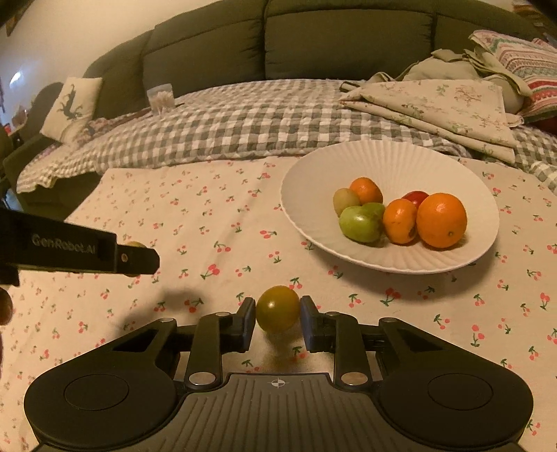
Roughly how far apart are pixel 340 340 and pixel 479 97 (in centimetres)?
53.7

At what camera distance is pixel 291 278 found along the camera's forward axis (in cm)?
21.1

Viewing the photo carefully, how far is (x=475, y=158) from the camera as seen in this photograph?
0.974 ft

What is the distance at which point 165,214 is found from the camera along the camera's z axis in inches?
12.58

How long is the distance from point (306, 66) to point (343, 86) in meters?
0.287

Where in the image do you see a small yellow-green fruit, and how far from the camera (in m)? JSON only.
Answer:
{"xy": [277, 308], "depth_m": 0.133}

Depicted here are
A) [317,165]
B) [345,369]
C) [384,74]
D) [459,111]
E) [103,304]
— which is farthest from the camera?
[384,74]

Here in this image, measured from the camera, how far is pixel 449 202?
6.32 inches

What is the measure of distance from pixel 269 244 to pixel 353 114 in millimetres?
267

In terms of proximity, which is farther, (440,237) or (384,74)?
(384,74)

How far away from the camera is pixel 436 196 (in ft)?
0.556

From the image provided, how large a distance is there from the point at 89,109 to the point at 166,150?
0.995 metres

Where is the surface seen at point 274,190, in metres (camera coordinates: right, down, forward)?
(-0.006, -0.063, 0.318)

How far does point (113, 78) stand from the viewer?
0.888 m

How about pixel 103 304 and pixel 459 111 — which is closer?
pixel 103 304

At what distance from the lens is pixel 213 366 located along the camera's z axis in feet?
0.206

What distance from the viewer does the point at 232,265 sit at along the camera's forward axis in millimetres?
233

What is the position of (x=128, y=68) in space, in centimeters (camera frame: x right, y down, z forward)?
(-71.6, -81.7, 87.5)
